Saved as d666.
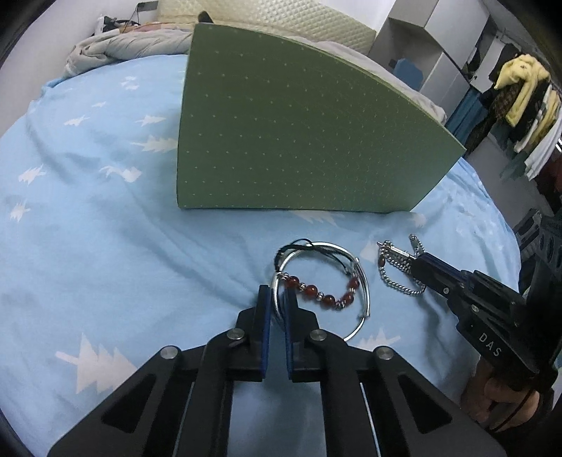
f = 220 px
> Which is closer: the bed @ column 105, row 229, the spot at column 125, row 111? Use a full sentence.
Of the bed @ column 105, row 229 and the spot at column 125, row 111, the one in front from the camera's view is the bed @ column 105, row 229.
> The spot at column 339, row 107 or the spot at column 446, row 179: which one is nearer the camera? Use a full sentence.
Checking the spot at column 339, row 107 against the spot at column 446, row 179, the one with less depth is the spot at column 339, row 107.
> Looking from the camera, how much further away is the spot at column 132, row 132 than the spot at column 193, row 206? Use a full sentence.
Along the optical axis, the spot at column 132, row 132 is offset behind the spot at column 193, row 206 by 3.4 cm.
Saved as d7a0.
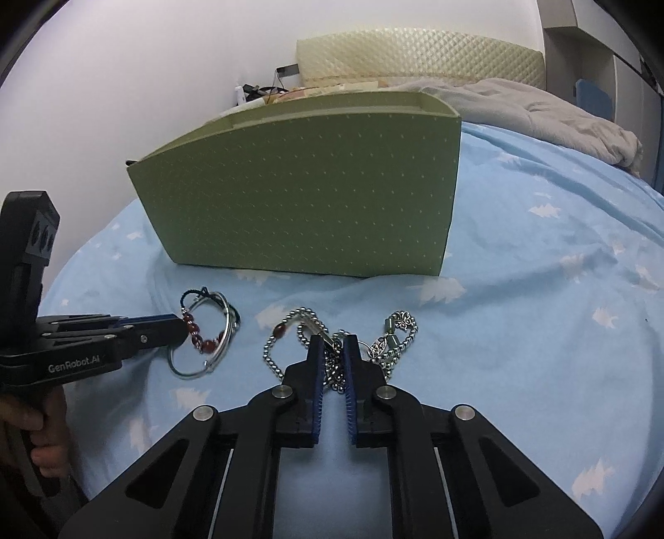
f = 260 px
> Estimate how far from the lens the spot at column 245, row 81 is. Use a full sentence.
The camera depth at the spot at column 245, row 81 is 143.4 cm.
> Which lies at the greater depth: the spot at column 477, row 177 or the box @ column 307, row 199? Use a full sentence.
Of the spot at column 477, row 177 and the box @ column 307, row 199, the more distant from the viewpoint is the spot at column 477, row 177.
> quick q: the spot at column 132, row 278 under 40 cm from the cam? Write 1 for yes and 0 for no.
1
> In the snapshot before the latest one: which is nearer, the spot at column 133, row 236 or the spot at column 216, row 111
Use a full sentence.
Between the spot at column 133, row 236 and the spot at column 216, row 111, the one more in the foreground is the spot at column 216, row 111.
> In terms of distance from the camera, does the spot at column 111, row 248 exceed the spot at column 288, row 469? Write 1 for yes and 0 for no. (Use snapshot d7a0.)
1
